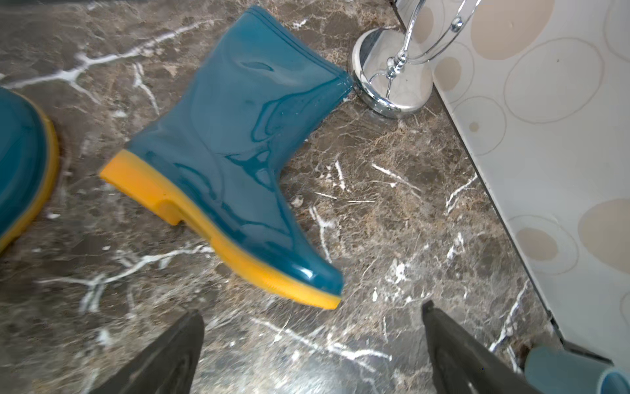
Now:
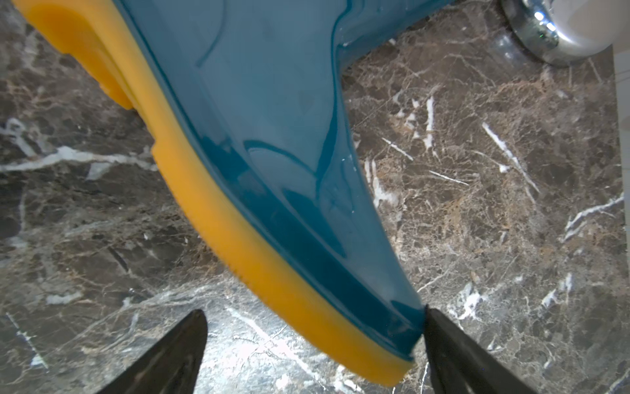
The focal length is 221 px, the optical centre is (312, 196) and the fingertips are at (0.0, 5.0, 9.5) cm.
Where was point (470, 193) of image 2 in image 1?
[377, 205]
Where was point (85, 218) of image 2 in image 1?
[163, 291]
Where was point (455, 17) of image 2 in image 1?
[337, 114]
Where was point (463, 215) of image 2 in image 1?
[377, 220]
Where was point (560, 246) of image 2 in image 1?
[446, 217]
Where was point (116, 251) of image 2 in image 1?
[183, 304]
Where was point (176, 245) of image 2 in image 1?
[214, 290]
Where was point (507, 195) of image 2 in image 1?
[401, 199]
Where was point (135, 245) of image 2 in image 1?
[192, 298]
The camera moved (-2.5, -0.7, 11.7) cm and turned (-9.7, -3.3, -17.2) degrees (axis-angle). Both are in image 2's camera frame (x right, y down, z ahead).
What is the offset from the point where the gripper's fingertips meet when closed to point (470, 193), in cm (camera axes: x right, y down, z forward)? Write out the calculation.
Same point in image 1: (377, 205)
Lens distortion: small
Without the rotation = (377, 205) rotated by (9.7, 3.3, 17.2) degrees = (391, 189)
Shift in x = 391 − 470 = -79 px
Pixels from centre = 391 − 312 = 79 px
Depth = (focal length × move right − pixels from centre × move ahead) ÷ shift = (221 × (-2.5) − 79 × 11.7) ÷ (-79) = (-552.5 − 924.3) ÷ (-79) = -1476.8 ÷ (-79) = 18.7 cm
Right of the camera = (x − centre x) × depth ÷ focal length = (470 − 312) × 18.7 ÷ 221 = 13.4 cm
Down from the camera = (y − centre y) × depth ÷ focal length = (193 − 196) × 18.7 ÷ 221 = -0.3 cm
Offset = (right, down, depth) − fingertips = (13.4, -0.3, 18.7) − (0.0, 5.0, 9.5) = (13.4, -5.3, 9.2) cm
Between the fingers? no
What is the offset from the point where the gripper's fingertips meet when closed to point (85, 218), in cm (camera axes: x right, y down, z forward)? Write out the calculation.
Same point in image 1: (163, 291)
Lens distortion: small
Without the rotation = (163, 291) rotated by (9.7, 3.3, 17.2) degrees = (172, 205)
Shift in x = 172 − 85 = 87 px
Pixels from centre = 172 − 312 = -140 px
Depth = (focal length × move right − pixels from centre × move ahead) ÷ shift = (221 × (-2.5) − (-140) × 11.7) ÷ 87 = (-552.5 − (-1638)) ÷ 87 = 1085.5 ÷ 87 = 12.5 cm
Right of the camera = (x − centre x) × depth ÷ focal length = (85 − 312) × 12.5 ÷ 221 = -12.8 cm
Down from the camera = (y − centre y) × depth ÷ focal length = (218 − 196) × 12.5 ÷ 221 = 1.2 cm
Offset = (right, down, depth) − fingertips = (-12.8, 1.2, 12.5) − (0.0, 5.0, 9.5) = (-12.8, -3.8, 3.0) cm
Between the fingers? no
